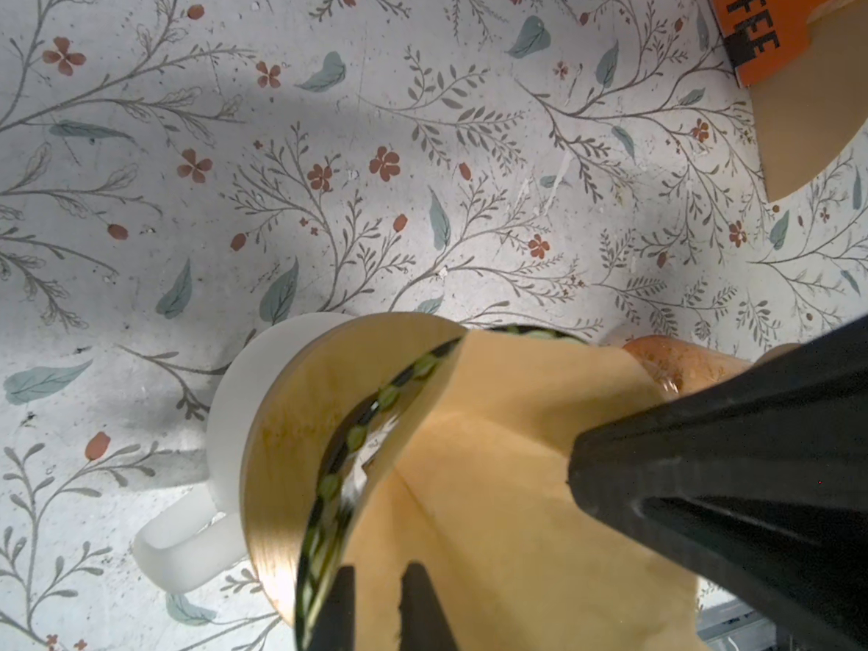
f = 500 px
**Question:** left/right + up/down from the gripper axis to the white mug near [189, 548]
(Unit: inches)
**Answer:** Left: 2.4 inches and down: 2.0 inches.

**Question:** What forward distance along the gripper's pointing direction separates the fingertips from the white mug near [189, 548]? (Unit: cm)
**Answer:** Approximately 5.2 centimetres.

